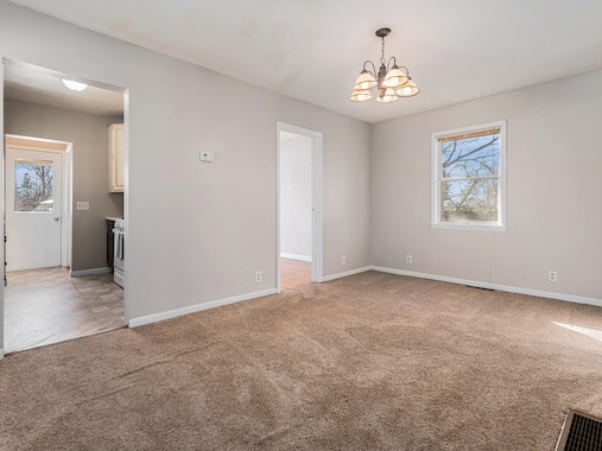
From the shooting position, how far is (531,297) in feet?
13.6

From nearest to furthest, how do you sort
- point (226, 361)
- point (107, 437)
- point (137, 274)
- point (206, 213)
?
point (107, 437)
point (226, 361)
point (137, 274)
point (206, 213)

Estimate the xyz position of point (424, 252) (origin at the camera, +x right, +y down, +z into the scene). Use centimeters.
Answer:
(191, 41, 517)

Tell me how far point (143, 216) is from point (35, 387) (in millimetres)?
1504

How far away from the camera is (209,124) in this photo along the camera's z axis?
136 inches

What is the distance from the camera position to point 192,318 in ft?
10.5

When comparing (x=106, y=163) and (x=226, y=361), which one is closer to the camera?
(x=226, y=361)

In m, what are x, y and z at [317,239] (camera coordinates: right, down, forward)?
(0.24, 0.20, 4.89)

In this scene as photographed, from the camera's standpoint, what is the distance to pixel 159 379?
207 centimetres

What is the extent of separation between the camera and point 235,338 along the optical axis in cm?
274

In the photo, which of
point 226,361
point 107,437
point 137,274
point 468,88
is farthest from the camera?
point 468,88

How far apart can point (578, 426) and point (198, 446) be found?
6.21 feet

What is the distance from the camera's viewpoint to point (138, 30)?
2.64m

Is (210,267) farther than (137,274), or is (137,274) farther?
(210,267)

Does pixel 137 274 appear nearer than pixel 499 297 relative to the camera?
Yes

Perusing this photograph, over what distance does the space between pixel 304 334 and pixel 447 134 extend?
371cm

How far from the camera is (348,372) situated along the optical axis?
2.23 meters

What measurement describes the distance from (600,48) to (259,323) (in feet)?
13.7

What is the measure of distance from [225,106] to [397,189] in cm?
317

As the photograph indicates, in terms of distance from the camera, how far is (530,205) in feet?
13.8

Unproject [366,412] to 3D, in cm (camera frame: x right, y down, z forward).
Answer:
(35, 101, 180)

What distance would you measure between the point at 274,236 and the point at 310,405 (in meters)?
2.53

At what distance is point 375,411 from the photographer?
5.94 ft
